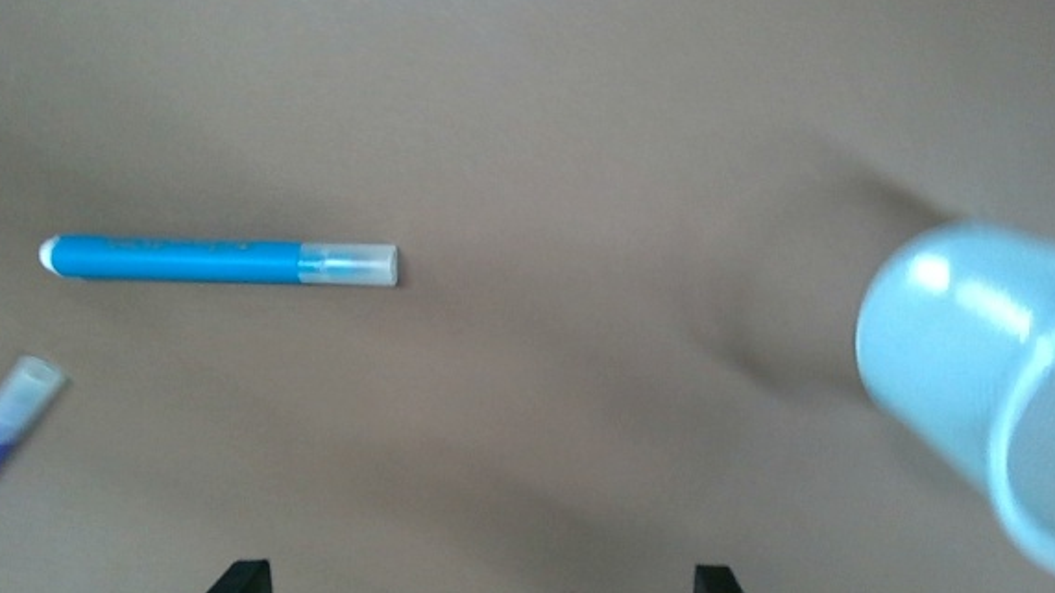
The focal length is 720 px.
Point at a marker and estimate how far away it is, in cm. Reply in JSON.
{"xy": [80, 255], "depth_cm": 25.9}
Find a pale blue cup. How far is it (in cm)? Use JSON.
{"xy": [991, 327], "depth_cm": 20.7}
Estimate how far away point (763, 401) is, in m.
0.289
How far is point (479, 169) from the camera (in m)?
0.263
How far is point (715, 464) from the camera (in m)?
0.297
